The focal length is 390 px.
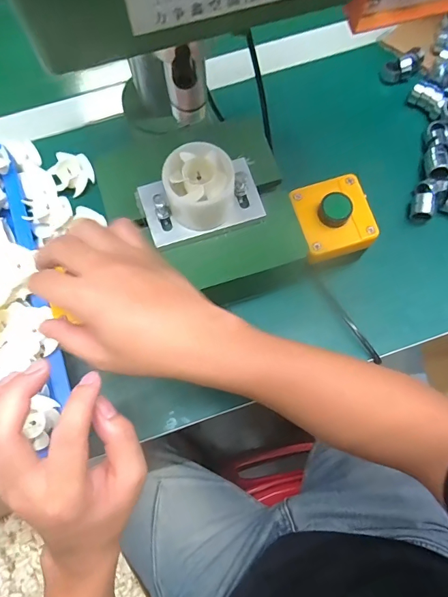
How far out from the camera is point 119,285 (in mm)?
254

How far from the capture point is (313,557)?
40.3 centimetres

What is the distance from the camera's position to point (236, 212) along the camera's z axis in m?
0.350

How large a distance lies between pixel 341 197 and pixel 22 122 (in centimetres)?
33.6

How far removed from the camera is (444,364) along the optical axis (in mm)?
1065

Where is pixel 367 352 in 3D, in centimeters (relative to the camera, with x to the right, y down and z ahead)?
(14.0, 5.5, 37.4)

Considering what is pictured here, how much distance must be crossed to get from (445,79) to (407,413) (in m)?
0.374

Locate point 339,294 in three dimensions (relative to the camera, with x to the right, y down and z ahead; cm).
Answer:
(12.3, -0.2, 41.7)

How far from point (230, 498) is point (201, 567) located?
0.100 metres

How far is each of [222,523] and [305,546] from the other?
11.4cm

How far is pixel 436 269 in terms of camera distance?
1.352 ft

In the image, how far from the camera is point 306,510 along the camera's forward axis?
455mm

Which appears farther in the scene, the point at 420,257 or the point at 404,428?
the point at 420,257

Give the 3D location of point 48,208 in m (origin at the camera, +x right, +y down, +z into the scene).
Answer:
(-0.168, -0.083, 0.395)

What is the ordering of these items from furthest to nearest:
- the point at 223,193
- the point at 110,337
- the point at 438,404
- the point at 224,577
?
the point at 224,577 > the point at 223,193 > the point at 438,404 > the point at 110,337

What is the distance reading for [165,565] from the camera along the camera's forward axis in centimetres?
45.6

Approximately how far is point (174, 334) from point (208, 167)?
0.460 feet

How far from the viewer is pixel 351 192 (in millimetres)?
371

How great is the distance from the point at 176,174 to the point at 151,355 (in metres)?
0.148

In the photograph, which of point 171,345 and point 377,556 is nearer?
point 171,345

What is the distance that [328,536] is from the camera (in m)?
0.418

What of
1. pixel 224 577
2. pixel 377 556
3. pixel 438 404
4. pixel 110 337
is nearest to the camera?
pixel 110 337
